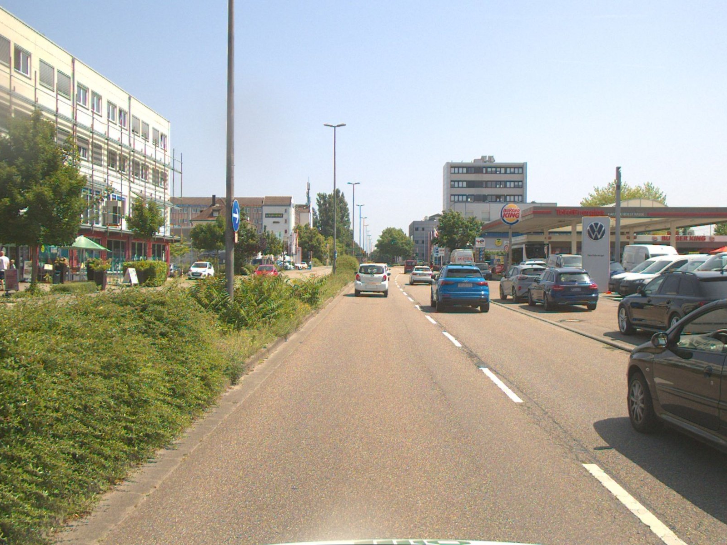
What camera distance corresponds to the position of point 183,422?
6.38 metres

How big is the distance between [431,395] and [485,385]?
1.23 meters

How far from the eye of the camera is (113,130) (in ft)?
183

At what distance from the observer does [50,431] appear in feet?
12.6

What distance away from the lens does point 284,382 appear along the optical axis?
32.5 ft

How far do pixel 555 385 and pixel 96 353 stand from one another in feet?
23.0

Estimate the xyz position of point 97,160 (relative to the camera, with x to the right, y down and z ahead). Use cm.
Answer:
(-1905, -767, 5285)

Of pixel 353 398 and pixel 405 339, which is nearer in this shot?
pixel 353 398

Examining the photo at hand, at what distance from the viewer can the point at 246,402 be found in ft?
27.6

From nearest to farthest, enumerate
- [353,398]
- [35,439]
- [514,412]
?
[35,439] < [514,412] < [353,398]

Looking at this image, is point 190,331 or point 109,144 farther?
point 109,144

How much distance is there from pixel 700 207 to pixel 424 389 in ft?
191

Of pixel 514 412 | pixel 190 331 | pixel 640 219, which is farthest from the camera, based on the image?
pixel 640 219

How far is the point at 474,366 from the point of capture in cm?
1179

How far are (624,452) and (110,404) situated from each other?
14.0 feet

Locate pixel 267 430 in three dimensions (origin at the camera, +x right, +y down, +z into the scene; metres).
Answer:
(-0.91, 1.43, 6.99)

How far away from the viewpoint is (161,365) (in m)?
5.90

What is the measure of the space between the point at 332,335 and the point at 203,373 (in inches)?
377

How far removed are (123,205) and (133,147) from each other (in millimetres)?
7974

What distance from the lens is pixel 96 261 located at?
156 ft

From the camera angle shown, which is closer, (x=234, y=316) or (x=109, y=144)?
(x=234, y=316)

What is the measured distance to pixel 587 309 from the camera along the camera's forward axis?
2638 cm

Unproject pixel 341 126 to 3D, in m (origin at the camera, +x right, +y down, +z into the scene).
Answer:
(-1.46, -9.33, 48.93)
